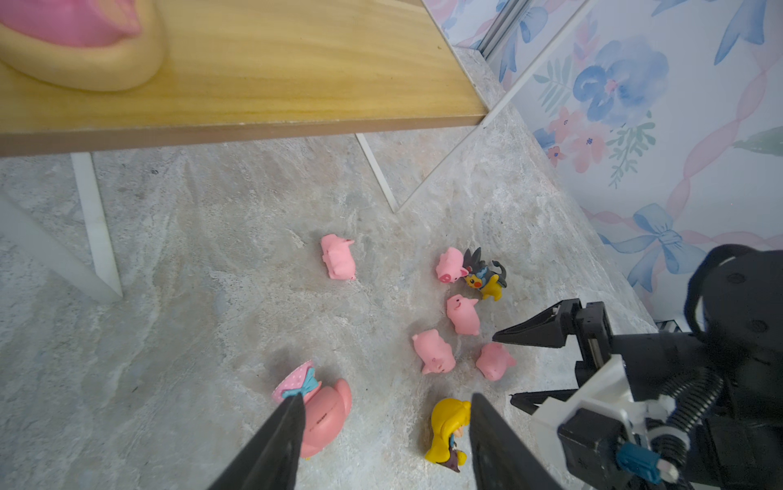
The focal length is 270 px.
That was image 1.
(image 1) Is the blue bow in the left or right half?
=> right
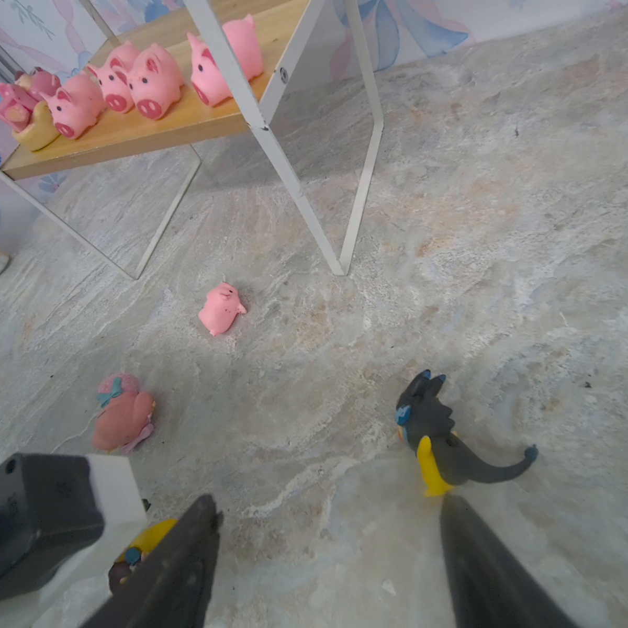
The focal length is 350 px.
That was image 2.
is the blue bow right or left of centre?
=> left
